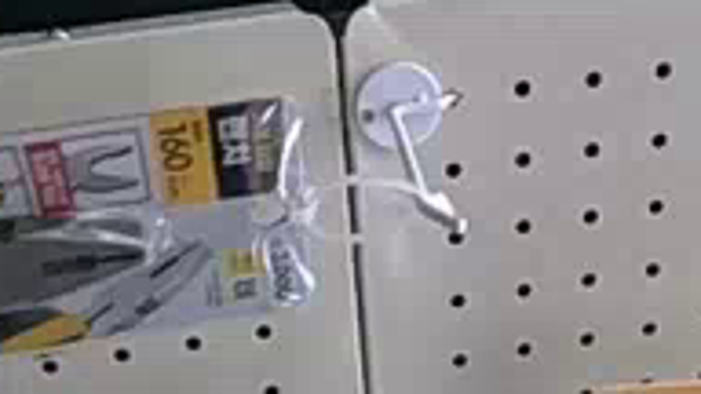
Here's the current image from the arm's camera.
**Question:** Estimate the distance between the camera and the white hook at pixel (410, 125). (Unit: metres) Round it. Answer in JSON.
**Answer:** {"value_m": 0.31}

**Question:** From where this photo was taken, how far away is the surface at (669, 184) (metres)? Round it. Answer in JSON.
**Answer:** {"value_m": 0.34}

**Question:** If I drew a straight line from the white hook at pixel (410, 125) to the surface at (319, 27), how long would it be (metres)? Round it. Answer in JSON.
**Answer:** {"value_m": 0.05}

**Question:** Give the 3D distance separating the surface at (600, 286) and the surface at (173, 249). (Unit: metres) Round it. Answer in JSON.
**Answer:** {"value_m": 0.21}

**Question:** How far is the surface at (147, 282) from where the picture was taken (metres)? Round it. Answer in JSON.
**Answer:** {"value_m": 0.22}

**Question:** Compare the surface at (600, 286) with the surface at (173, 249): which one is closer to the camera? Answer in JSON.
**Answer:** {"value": "surface at (173, 249)"}

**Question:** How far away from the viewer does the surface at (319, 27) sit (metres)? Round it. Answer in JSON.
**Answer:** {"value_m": 0.29}

